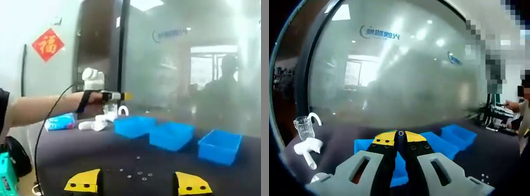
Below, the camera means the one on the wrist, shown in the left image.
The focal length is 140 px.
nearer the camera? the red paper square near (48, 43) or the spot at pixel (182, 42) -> the spot at pixel (182, 42)
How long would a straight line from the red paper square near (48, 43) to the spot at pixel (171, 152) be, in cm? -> 185.1 centimeters
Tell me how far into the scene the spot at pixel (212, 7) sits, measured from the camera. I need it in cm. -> 52.5 centimeters
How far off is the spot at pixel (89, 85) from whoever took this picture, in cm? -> 44.8 centimeters
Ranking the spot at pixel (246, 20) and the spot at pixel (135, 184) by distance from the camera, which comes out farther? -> the spot at pixel (246, 20)
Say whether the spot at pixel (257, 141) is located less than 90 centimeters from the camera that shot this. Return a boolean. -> true
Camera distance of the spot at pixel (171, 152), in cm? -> 40.1 centimeters
